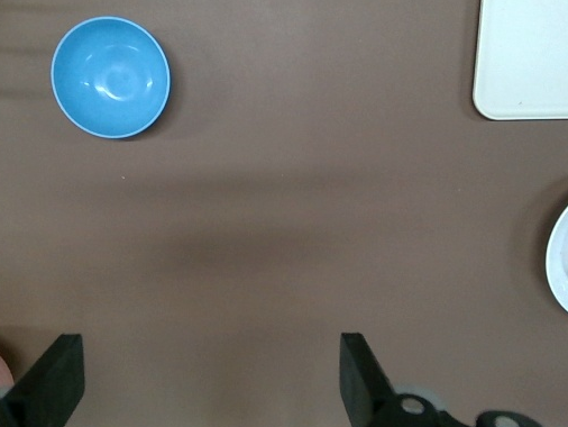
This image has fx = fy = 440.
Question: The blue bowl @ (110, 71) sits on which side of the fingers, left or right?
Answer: left

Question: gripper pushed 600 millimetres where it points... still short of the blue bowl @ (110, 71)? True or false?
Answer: false

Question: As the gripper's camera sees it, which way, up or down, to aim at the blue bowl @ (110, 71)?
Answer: up

